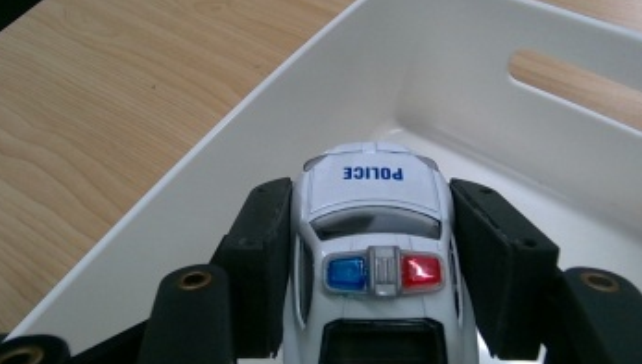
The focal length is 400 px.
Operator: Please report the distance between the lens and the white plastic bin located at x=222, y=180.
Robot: 0.163 metres
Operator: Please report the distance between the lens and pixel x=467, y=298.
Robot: 0.085 metres
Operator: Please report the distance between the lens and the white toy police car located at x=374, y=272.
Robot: 0.076 metres
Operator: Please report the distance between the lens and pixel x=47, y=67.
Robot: 0.327 metres
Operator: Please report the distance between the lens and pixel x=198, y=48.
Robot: 0.315 metres
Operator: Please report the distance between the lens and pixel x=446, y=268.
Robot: 0.081 metres
